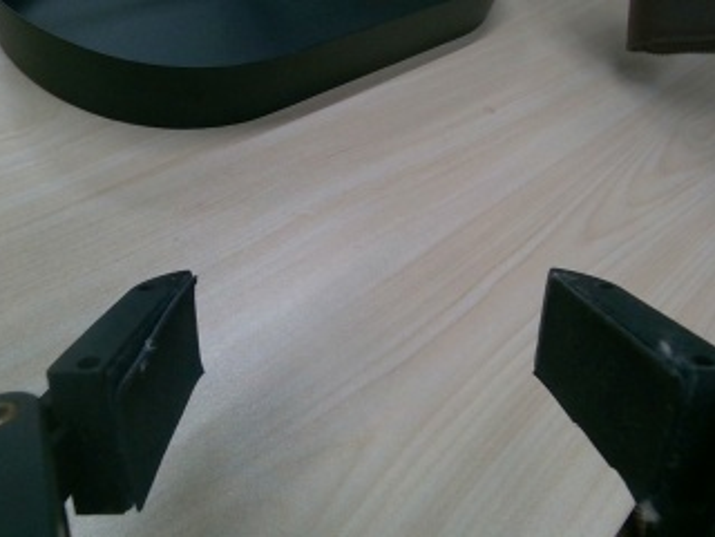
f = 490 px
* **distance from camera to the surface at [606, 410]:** 0.08 metres
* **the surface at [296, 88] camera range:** 0.21 metres
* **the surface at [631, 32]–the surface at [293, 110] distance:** 0.21 metres
